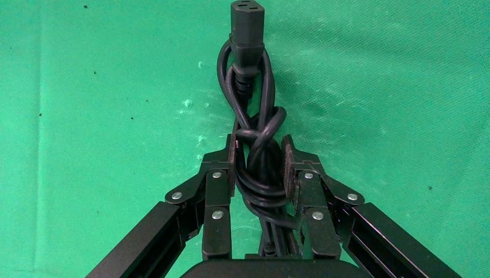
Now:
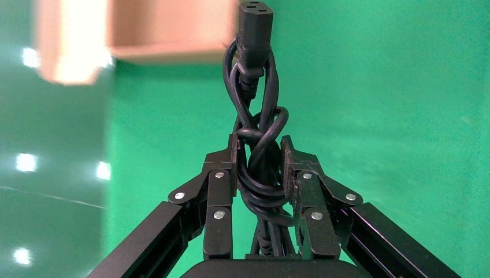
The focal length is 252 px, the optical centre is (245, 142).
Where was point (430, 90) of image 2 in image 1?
out of view
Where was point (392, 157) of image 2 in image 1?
[332, 54]
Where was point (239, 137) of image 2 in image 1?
on the gripper
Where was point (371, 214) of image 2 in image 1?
on the gripper
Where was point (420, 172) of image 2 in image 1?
[376, 85]
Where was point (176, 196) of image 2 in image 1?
on the gripper
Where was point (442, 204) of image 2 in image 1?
[398, 144]
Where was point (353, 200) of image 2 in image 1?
on the gripper
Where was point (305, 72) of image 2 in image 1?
out of view
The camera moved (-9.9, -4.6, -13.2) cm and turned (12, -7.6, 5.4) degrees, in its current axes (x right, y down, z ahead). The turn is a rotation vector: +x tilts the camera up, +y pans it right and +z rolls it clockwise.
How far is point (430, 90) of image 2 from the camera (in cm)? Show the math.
Same point in image 1: out of view, so can't triangulate
Depth ~ 27.7 cm
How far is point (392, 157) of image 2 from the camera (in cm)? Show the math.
Same point in image 1: (332, 54)
Lens distortion: small
Without the rotation = (332, 54) rotated by (-12, 7.6, -5.4) degrees = (359, 98)
Disparity in y = 98 - 157 = -59 px
Pixels from centre = 98 - 142 = -44 px
Depth = (focal length * move down - pixels from centre * move ahead) / disparity = (252 * (-4.6) - (-44) * (-13.2)) / (-59) = (-1159.2 - 580.8) / (-59) = -1740 / (-59) = 29.5 cm
